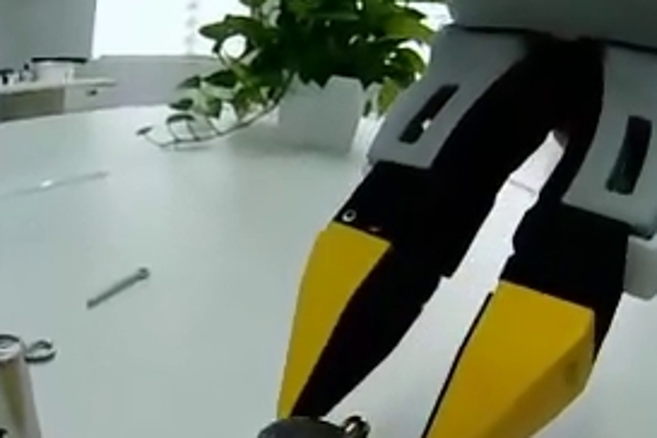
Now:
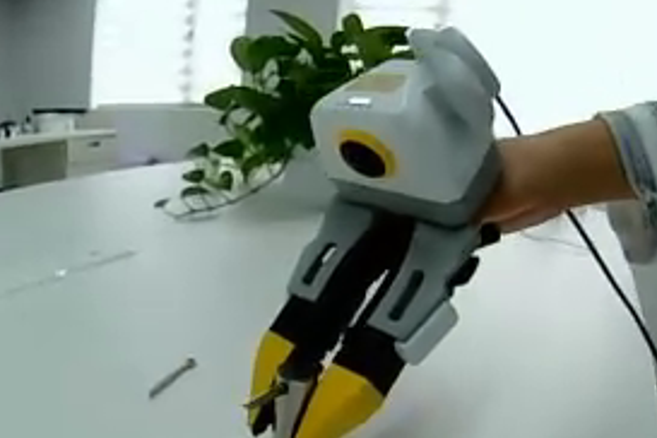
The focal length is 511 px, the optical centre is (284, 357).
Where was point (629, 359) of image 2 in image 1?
[646, 318]
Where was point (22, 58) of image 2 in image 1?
[26, 8]
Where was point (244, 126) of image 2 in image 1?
[239, 60]
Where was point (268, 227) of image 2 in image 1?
[256, 160]
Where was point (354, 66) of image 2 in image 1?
[360, 4]
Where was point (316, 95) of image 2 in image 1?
[317, 28]
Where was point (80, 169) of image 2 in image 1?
[73, 112]
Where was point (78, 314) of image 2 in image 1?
[31, 227]
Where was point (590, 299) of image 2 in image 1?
hidden
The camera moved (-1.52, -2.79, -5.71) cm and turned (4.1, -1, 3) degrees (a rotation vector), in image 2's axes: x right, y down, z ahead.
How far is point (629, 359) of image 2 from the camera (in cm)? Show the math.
Match in image 1: (646, 318)
Lens distortion: too large to triangulate
Estimated depth ≈ 43.0 cm
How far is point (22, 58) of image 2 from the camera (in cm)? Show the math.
Match in image 1: (26, 8)
Lens distortion: too large to triangulate
Estimated depth ≈ 404.8 cm
